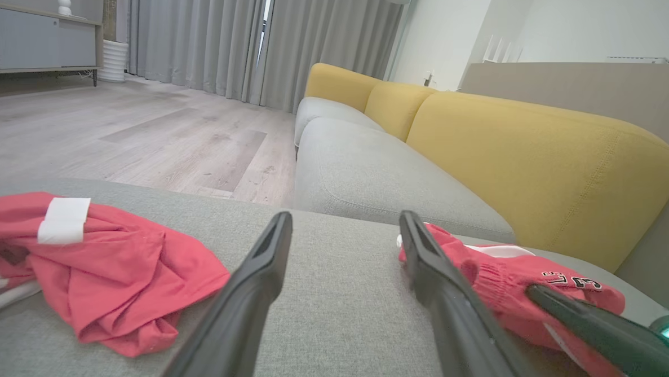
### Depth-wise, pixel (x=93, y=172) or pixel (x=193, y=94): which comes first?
pixel (x=93, y=172)

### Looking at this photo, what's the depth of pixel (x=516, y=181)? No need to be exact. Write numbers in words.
eighty centimetres

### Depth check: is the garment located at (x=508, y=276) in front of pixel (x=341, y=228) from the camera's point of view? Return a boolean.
true

